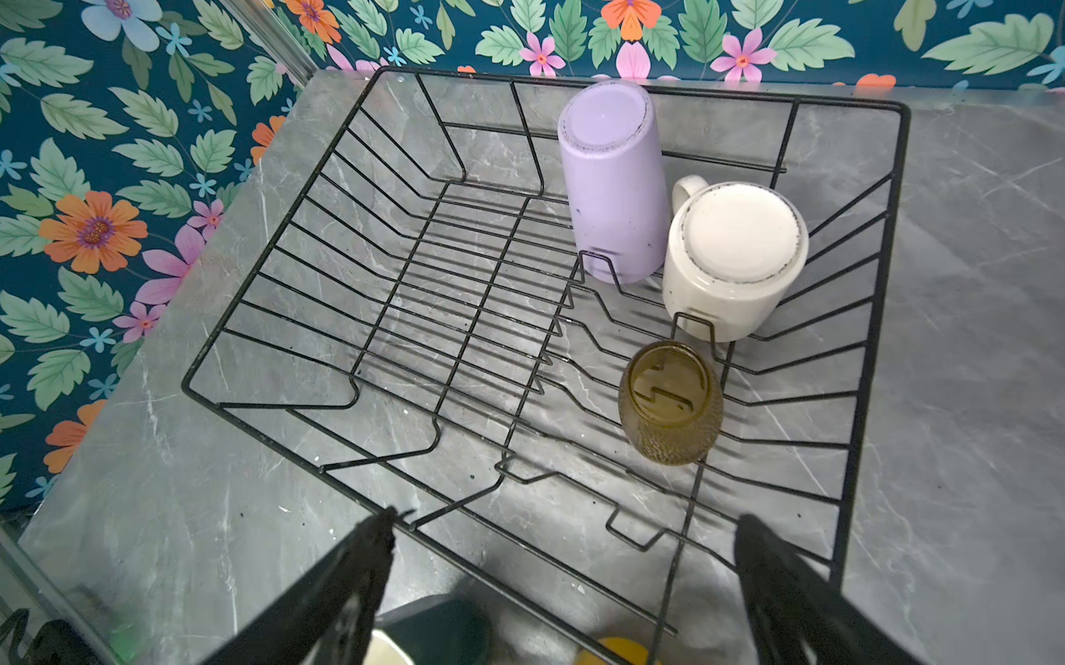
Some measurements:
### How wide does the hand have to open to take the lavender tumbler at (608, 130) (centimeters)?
Around 6.5 centimeters

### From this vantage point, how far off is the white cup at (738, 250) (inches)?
Around 9.0 inches

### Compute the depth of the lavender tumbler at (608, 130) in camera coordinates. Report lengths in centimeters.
Around 22.4 centimeters

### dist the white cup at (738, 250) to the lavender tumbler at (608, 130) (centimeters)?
Around 10.5 centimeters

